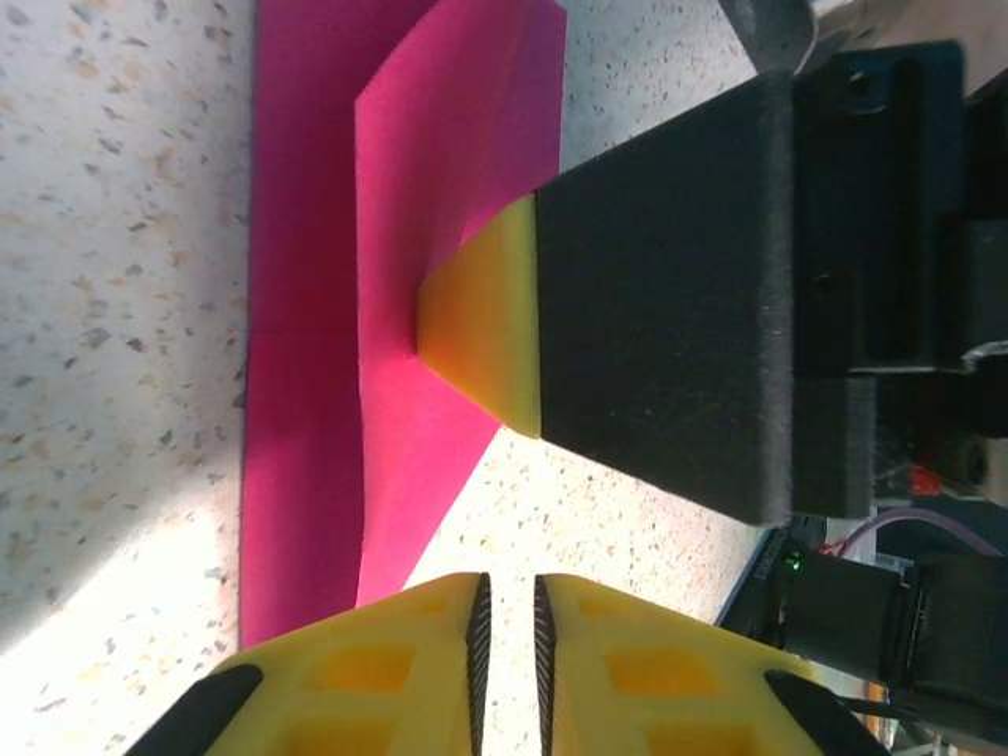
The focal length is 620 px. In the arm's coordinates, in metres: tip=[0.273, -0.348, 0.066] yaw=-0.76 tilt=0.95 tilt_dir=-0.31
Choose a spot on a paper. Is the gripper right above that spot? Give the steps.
Paper: at (438, 93)
Where the gripper would land: (314, 524)
Offset right in the image: about 0.023 m
Offset up in the image: about 0.089 m
Image right, in the arm's axes = (cos(yaw), sin(yaw)) = (cos(-0.76), sin(-0.76)) = (0.725, -0.689)
Image up, in the arm's axes = (-sin(yaw), cos(yaw)) = (0.689, 0.725)
Move = offset right * image right + offset up * image up = 0.023 * (0.725, -0.689) + 0.089 * (0.689, 0.725) = (0.078, 0.049) m
Target = tip + move = (0.273, -0.348) + (0.078, 0.049) = (0.351, -0.299) m
Distance to move = sqrt(0.078^2 + 0.049^2) = 0.092 m
Lined up (within 0.02 m)? 0.092 >= 0.02, so no
